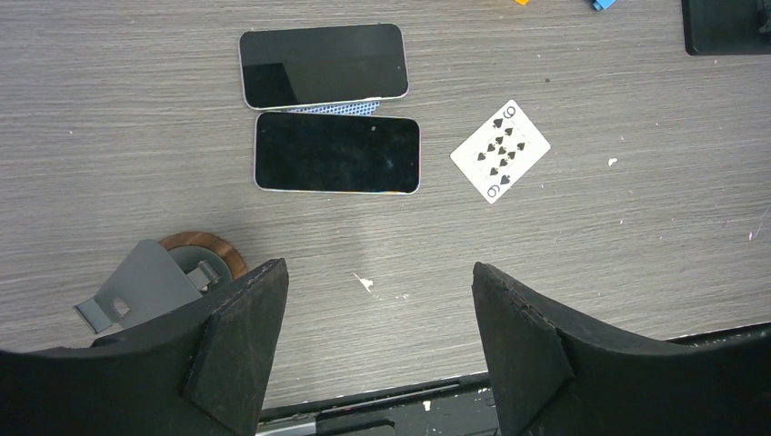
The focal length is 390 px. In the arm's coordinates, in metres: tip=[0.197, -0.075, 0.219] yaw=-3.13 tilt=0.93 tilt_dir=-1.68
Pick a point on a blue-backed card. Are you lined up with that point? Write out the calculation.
Blue-backed card: at (338, 108)
Spot straight below the gripper: (344, 251)
Error right in the image ≈ -0.005 m
Error up in the image ≈ 0.130 m
Image right, in the arm's axes = (cos(yaw), sin(yaw)) = (cos(-3.13), sin(-3.13)) = (-1.000, -0.012)
Image up, in the arm's axes = (-sin(yaw), cos(yaw)) = (0.012, -1.000)
Move = error right × image right + error up × image up = -0.005 × (-1.000, -0.012) + 0.130 × (0.012, -1.000) = (0.007, -0.130) m
Target = tip + move = (0.197, -0.075) + (0.007, -0.130) = (0.204, -0.205) m
Distance to move = √(0.007² + (-0.130)²) = 0.130 m
Lined up (within 0.02 m)? 0.130 ≥ 0.02, so no
